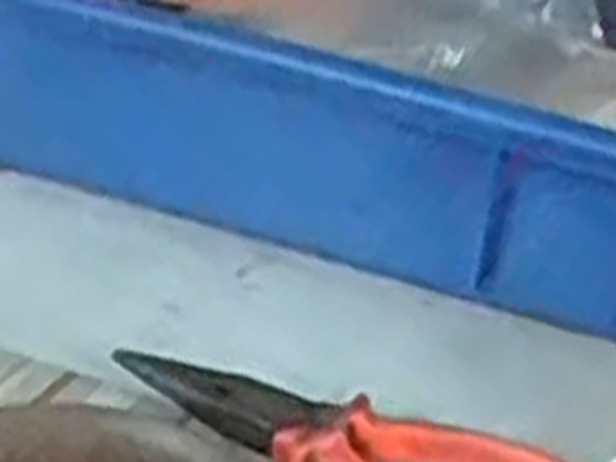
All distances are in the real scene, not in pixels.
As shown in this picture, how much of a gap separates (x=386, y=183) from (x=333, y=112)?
1.15 inches

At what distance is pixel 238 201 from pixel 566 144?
0.133m

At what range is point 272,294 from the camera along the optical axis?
507 millimetres

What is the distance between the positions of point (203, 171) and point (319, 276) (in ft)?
0.193

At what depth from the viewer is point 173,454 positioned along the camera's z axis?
0.400 m

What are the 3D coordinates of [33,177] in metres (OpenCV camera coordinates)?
(-0.100, -0.019, 0.565)

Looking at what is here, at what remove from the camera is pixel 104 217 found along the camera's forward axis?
0.547 metres

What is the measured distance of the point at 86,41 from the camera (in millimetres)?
534

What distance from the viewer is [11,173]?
566mm

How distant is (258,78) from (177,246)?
6.6cm

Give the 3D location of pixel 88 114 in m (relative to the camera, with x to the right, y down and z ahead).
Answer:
(-0.078, -0.041, 0.549)

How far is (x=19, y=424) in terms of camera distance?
0.408 metres

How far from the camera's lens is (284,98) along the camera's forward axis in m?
0.506

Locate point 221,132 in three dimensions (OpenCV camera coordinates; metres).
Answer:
(-0.029, -0.033, 0.530)

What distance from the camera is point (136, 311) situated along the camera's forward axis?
495 mm

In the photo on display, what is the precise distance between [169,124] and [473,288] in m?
0.121

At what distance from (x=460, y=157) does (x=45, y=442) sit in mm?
160

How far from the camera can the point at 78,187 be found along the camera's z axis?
563 millimetres
